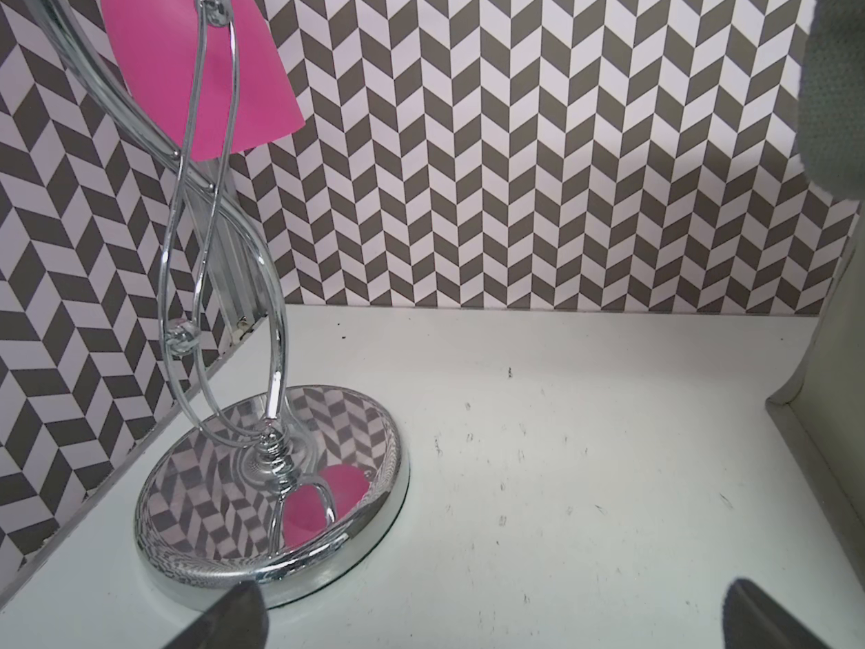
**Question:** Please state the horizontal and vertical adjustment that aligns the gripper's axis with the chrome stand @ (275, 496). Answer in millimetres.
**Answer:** Left 108 mm, down 129 mm.

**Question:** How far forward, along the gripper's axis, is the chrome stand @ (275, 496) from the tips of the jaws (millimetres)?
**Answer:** 140 mm.

